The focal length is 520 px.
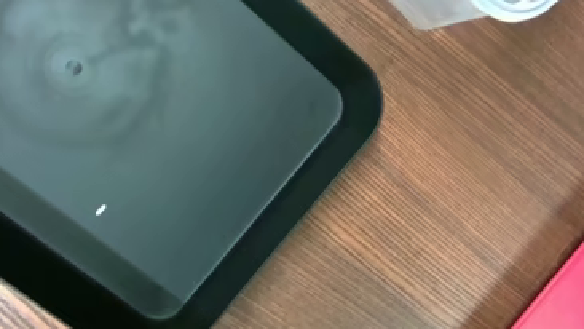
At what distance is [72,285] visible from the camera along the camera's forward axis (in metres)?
0.27

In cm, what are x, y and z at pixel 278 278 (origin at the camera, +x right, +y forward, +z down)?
(-0.8, 29.6, 6.6)

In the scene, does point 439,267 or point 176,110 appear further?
point 439,267

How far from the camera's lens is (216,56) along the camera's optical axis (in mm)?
277

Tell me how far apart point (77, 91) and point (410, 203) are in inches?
7.61

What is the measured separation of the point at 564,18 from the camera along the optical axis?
30.9 cm

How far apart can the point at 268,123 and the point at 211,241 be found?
2.85 inches

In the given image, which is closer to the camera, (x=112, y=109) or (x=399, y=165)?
(x=112, y=109)

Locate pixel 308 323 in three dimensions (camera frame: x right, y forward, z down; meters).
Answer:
(0.010, 0.301, 0.094)

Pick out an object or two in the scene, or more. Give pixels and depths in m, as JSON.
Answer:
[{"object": "table", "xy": [430, 218], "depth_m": 0.307}, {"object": "black tray", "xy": [189, 171], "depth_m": 0.280}]

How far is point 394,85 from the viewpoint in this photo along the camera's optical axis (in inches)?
11.70

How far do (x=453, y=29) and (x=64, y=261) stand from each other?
0.25m

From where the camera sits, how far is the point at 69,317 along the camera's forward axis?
255 millimetres

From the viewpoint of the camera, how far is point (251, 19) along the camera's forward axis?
10.94 inches

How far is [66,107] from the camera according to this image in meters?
0.27

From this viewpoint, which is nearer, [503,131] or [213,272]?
[213,272]

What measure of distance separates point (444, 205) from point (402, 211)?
2.6cm

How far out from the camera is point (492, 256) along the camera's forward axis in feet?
1.03
